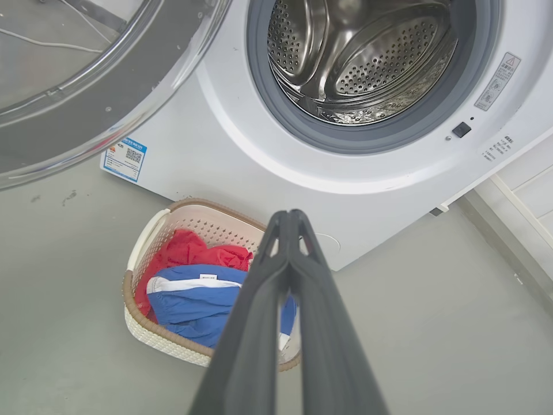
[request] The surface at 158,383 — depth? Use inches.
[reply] 18.2in
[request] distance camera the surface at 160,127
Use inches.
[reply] 19.6in
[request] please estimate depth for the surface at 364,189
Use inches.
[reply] 21.1in
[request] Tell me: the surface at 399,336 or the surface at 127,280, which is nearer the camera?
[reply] the surface at 127,280
